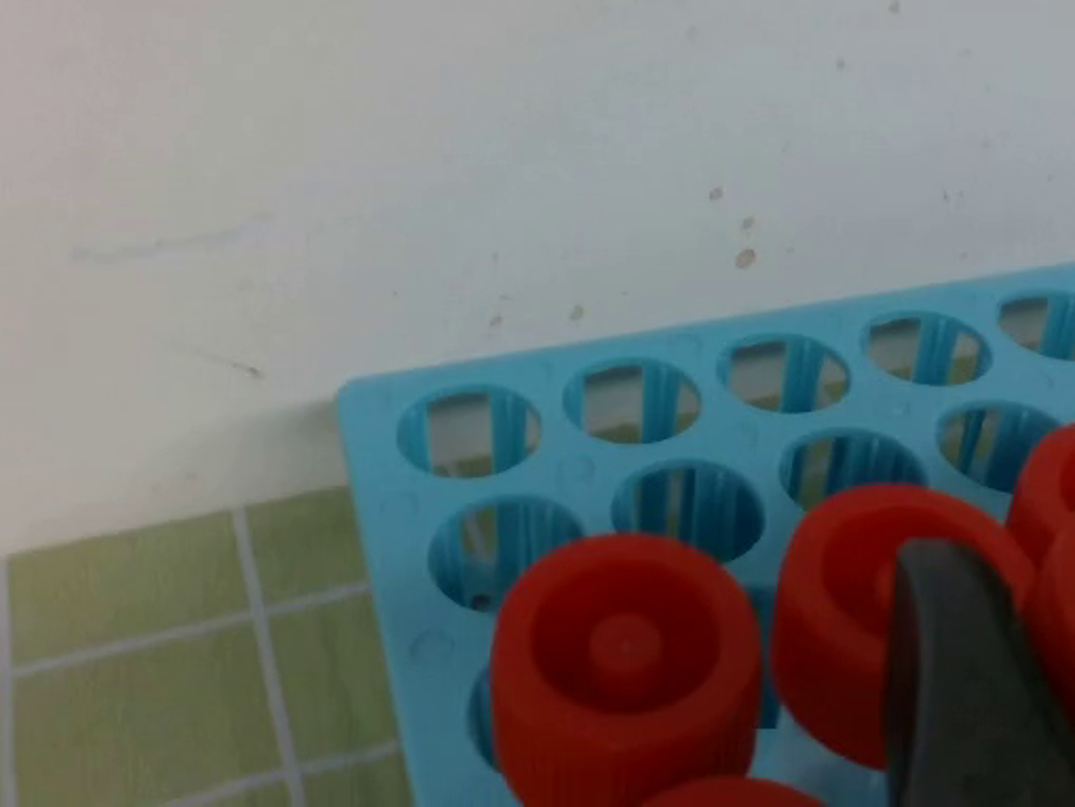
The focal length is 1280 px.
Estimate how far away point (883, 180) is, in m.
0.318
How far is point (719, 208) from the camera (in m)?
0.309
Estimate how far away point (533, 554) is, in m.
0.247
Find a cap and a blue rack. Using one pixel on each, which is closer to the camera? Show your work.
Cap: at (626, 643), depth ≈ 14.4 cm
Blue rack: at (700, 436), depth ≈ 25.1 cm
Comparison: 14.4 < 25.1
Answer: cap
